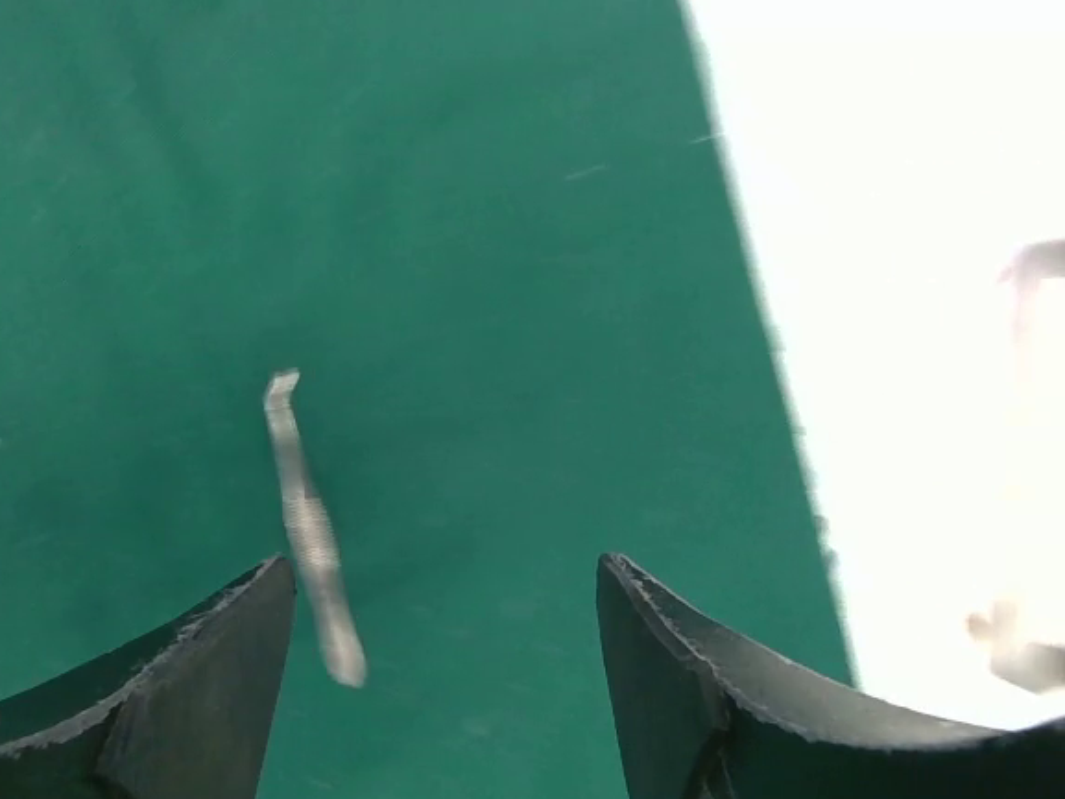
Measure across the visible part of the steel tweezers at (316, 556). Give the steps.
Real span ≈ 9.8 cm
Edges: (274, 374), (346, 685)
Apparent span = √((346 - 274)² + (685 - 374)²) = 319 px
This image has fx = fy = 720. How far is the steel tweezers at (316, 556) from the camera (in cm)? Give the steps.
Distance = focal length × real span / apparent span = 720 × 9.8 / 319 = 22.1 cm
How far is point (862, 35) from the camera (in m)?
0.26
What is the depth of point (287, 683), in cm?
21.8
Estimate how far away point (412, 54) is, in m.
0.21
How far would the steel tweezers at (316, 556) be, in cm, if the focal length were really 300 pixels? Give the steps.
Distance = focal length × real span / apparent span = 300 × 9.8 / 319 = 9.2 cm
